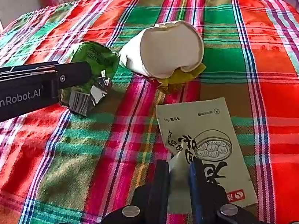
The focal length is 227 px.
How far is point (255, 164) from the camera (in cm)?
14.1
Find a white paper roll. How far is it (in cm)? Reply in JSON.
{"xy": [163, 52], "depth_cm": 15.3}
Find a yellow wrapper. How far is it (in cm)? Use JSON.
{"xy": [182, 76], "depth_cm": 16.6}
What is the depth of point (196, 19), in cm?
28.5
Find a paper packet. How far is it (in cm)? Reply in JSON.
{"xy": [204, 136], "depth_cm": 14.9}
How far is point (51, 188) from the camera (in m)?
0.137
